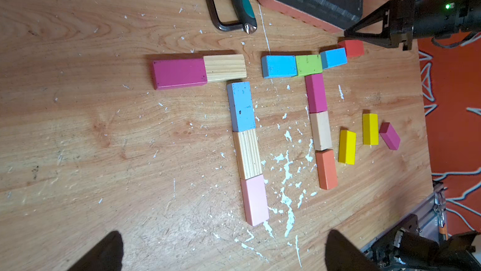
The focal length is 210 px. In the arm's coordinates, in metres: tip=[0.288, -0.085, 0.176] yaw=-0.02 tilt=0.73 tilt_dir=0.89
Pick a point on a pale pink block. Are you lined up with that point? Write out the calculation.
Pale pink block: at (252, 186)
Going straight down, the gripper lands at: (155, 182)
Gap right in the image: about 0.124 m
Gap up in the image: about -0.015 m
Image right, in the arm's axes = (cos(yaw), sin(yaw)) = (cos(-0.02), sin(-0.02)) = (1.000, -0.020)
Image up, in the arm's axes = (-sin(yaw), cos(yaw)) = (0.020, 1.000)
Move = gap right * image right + gap up * image up = 0.124 * (1.000, -0.020) + (-0.015) * (0.020, 1.000) = (0.124, -0.017) m
New position = tip + move = (0.288, -0.085) + (0.124, -0.017) = (0.412, -0.102) m
Distance to move = sqrt(0.124^2 + (-0.017)^2) = 0.125 m
Lined up (within 0.02 m)? 0.125 >= 0.02, so no
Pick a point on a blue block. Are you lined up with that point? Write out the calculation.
Blue block: at (238, 89)
Going straight down, the gripper lands at: (155, 182)
Gap right in the image: about 0.098 m
Gap up in the image: about 0.105 m
Image right, in the arm's axes = (cos(yaw), sin(yaw)) = (cos(-0.02), sin(-0.02)) = (1.000, -0.020)
Image up, in the arm's axes = (-sin(yaw), cos(yaw)) = (0.020, 1.000)
Move = gap right * image right + gap up * image up = 0.098 * (1.000, -0.020) + 0.105 * (0.020, 1.000) = (0.100, 0.103) m
New position = tip + move = (0.288, -0.085) + (0.100, 0.103) = (0.388, 0.018) m
Distance to move = sqrt(0.100^2 + 0.103^2) = 0.144 m
Lined up (within 0.02 m)? 0.144 >= 0.02, so no
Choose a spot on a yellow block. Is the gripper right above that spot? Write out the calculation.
Yellow block: at (347, 136)
Going straight down, the gripper lands at: (155, 182)
Gap right in the image: about 0.337 m
Gap up in the image: about 0.051 m
Image right, in the arm's axes = (cos(yaw), sin(yaw)) = (cos(-0.02), sin(-0.02)) = (1.000, -0.020)
Image up, in the arm's axes = (-sin(yaw), cos(yaw)) = (0.020, 1.000)
Move = gap right * image right + gap up * image up = 0.337 * (1.000, -0.020) + 0.051 * (0.020, 1.000) = (0.338, 0.044) m
New position = tip + move = (0.288, -0.085) + (0.338, 0.044) = (0.626, -0.041) m
Distance to move = sqrt(0.338^2 + 0.044^2) = 0.341 m
Lined up (within 0.02 m)? 0.341 >= 0.02, so no
